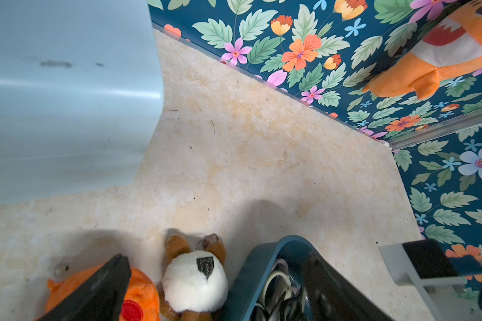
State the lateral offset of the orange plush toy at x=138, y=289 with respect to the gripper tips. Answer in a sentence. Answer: The horizontal offset in the image from the tool tip to the orange plush toy at x=138, y=289 is 37 millimetres to the left.
